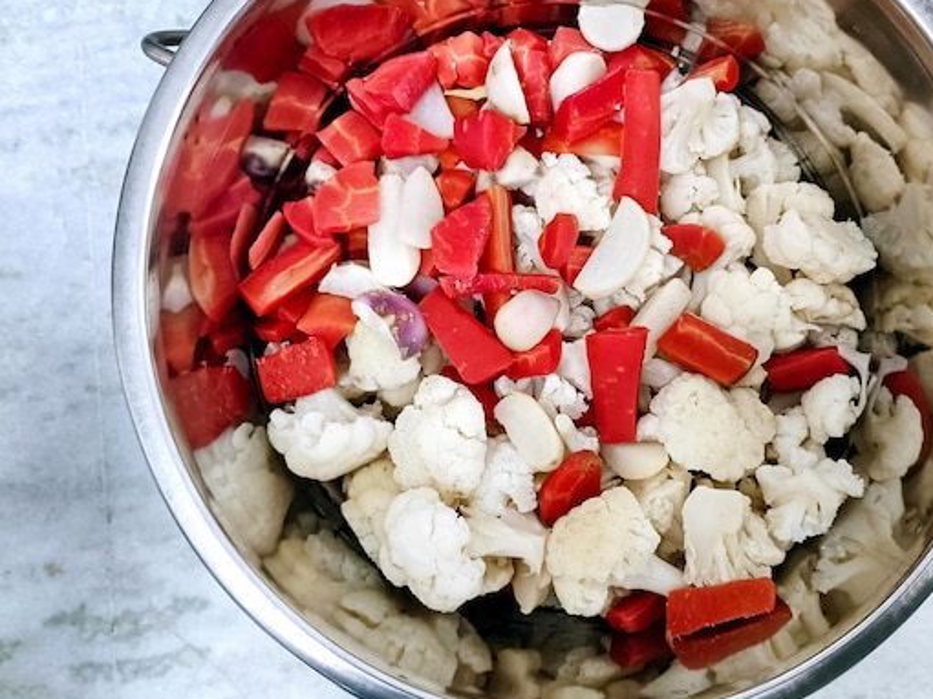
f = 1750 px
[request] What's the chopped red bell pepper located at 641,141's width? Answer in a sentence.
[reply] It's about 0.011 m across.
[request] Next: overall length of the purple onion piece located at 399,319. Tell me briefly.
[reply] around 0.022 m
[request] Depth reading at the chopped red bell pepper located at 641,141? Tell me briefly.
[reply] About 0.514 m from the camera.
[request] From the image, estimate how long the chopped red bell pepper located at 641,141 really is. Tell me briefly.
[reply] Somewhere around 0.041 m.
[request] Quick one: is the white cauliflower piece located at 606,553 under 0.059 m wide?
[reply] Yes
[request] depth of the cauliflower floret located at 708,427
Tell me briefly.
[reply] Approximately 0.504 m.
